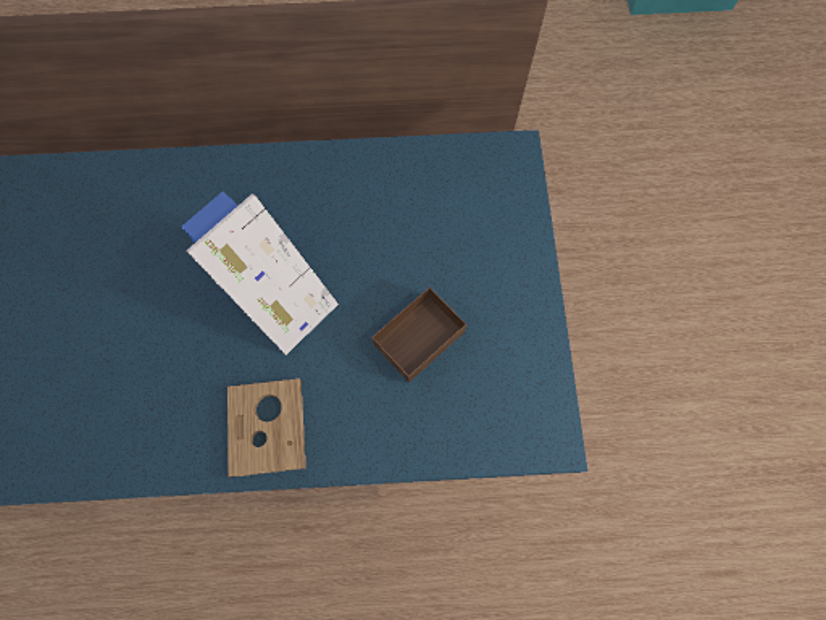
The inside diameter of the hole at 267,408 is 39 millimeters.
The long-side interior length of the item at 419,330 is 110 millimeters.
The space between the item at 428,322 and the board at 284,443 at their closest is 117 millimeters.
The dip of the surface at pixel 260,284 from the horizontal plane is 58 degrees.
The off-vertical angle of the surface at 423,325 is 90 degrees.
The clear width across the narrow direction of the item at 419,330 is 75 millimeters.
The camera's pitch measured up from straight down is 19 degrees.
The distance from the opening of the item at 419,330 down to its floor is 37 millimeters.
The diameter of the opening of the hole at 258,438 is 23 millimeters.
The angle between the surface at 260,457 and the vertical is 90 degrees.
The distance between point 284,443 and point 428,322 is 270 millimeters.
